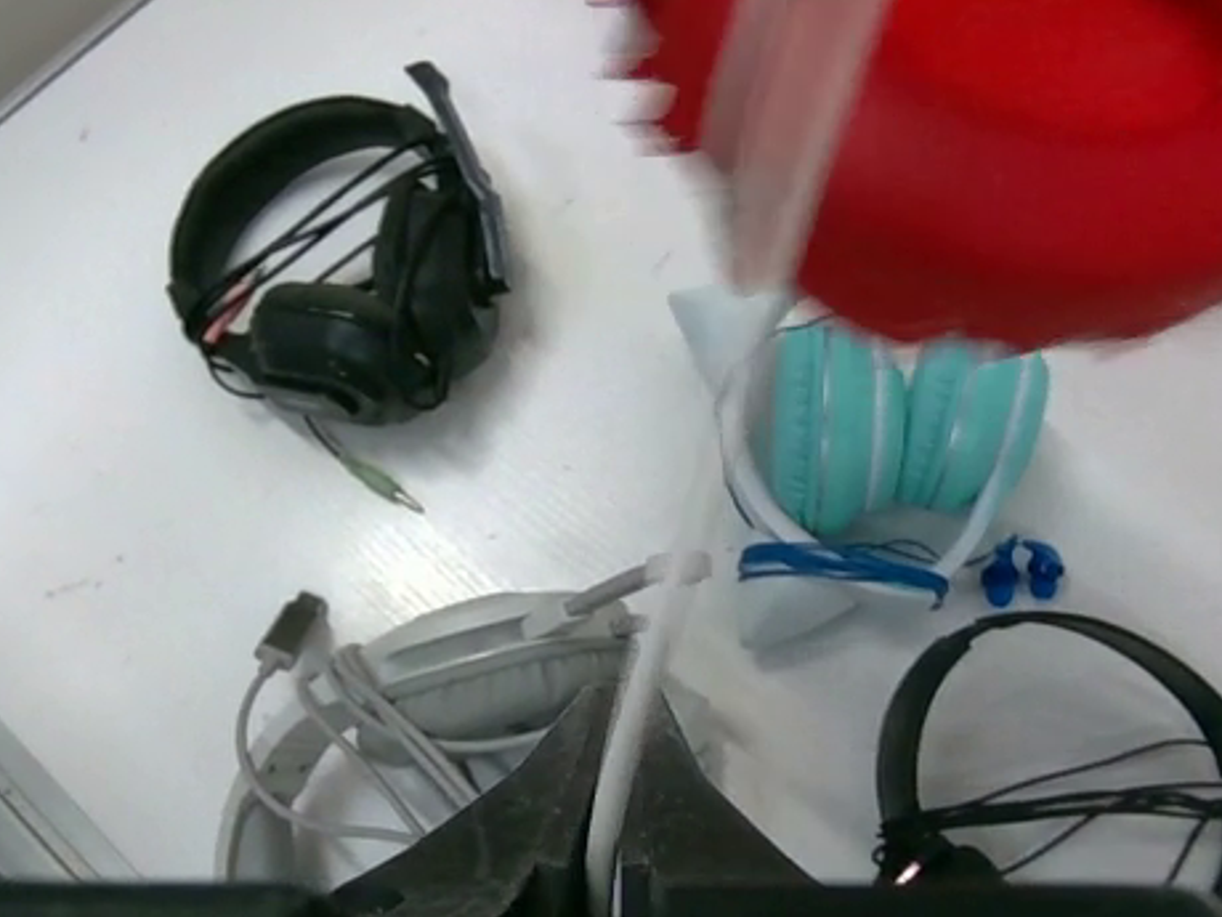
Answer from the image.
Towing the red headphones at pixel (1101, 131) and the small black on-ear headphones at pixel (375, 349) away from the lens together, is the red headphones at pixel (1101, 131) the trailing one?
yes
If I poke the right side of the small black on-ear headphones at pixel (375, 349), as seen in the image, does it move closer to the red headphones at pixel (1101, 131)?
no
